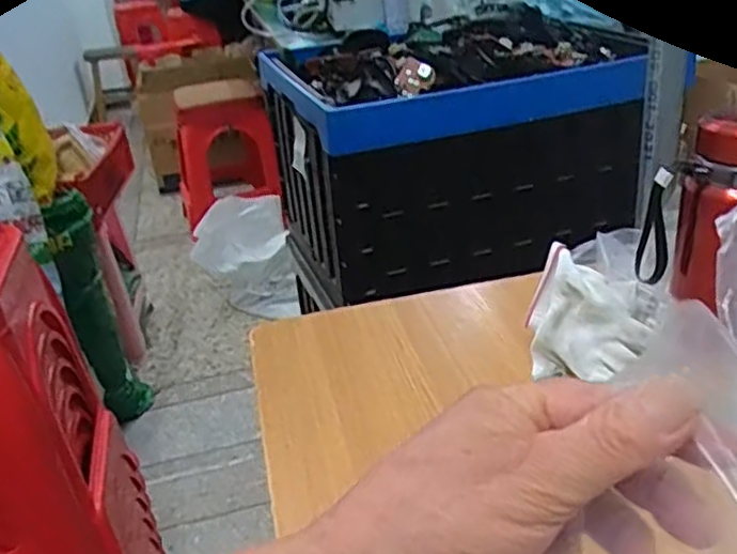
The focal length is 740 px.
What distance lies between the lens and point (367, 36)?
5.271 feet

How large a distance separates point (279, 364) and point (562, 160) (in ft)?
2.746

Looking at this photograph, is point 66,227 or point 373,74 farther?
point 66,227

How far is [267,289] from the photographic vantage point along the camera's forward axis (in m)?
2.728

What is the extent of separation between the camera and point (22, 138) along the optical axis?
73.43 inches

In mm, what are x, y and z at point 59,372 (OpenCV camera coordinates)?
(-509, 157, 1219)

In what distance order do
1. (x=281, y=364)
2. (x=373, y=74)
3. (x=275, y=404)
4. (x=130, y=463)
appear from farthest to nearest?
(x=130, y=463)
(x=373, y=74)
(x=281, y=364)
(x=275, y=404)

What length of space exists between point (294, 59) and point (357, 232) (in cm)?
53.5

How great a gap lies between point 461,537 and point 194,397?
7.232 feet

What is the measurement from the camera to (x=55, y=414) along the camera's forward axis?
115.7 cm

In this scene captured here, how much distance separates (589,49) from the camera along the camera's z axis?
1.455 metres

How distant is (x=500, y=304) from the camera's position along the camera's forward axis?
2.617ft

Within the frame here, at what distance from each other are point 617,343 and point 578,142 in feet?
2.609

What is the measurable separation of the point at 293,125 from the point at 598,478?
1.316 metres

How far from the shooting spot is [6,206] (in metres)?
1.617

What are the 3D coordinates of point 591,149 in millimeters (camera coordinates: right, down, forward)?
(414, -237, 1376)

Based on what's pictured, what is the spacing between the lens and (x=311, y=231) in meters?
1.607

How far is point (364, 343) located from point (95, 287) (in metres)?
1.633

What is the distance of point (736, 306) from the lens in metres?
0.494

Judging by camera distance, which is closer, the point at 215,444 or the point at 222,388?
the point at 215,444

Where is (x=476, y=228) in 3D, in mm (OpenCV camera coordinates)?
(199, -89, 1357)

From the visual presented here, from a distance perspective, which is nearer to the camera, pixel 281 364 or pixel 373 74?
pixel 281 364

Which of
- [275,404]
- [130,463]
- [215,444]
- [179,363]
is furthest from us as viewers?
[179,363]
